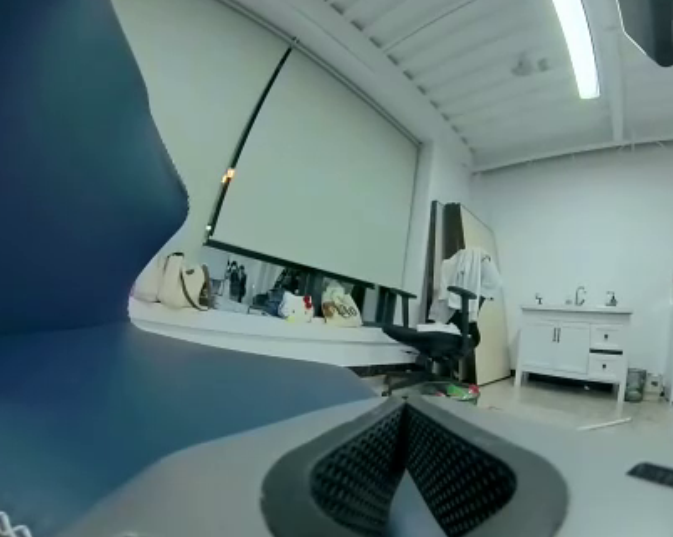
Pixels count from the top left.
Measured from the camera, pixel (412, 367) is 88.4 in away.
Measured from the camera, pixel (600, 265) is 68.4 in away.
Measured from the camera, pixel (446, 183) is 108.6 in away.
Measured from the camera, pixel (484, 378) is 74.6 in away.
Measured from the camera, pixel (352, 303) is 85.3 in away.
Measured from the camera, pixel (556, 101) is 67.5 in away.
